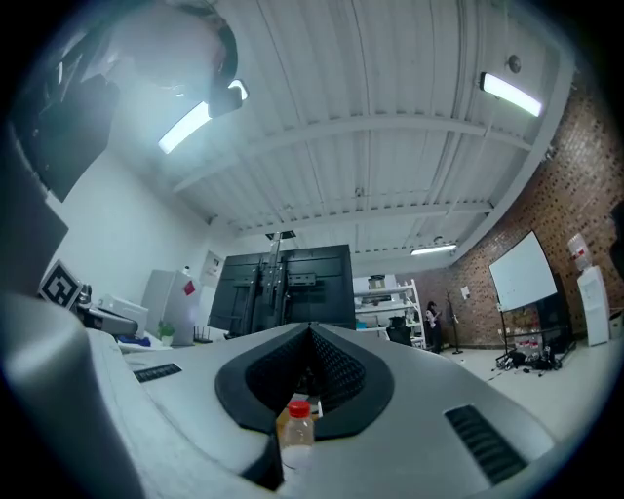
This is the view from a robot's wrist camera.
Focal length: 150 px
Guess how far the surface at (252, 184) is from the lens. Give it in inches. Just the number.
92.4
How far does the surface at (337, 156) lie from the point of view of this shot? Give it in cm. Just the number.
191.3
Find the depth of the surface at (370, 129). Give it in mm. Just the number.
1382
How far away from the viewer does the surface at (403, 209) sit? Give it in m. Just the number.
2.661
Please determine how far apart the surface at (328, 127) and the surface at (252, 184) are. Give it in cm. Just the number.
156.7
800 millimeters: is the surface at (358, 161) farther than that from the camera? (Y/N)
Y
